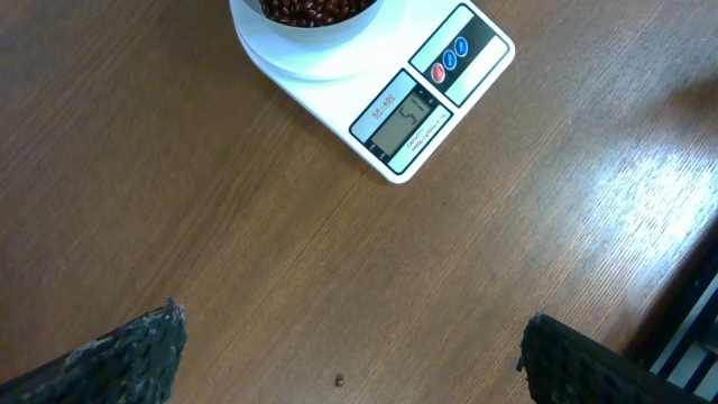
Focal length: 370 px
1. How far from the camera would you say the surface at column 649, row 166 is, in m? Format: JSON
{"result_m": 0.300}
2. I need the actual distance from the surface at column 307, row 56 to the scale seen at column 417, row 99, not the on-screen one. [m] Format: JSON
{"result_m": 0.091}
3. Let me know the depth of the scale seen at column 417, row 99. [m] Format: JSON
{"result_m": 0.290}
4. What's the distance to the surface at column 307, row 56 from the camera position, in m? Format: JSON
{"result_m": 0.274}
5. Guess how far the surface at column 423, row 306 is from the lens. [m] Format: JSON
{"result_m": 0.293}
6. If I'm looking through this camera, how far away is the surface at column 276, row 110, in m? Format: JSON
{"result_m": 0.311}
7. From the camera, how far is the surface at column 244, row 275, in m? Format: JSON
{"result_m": 0.299}
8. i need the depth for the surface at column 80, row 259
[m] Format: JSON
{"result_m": 0.304}
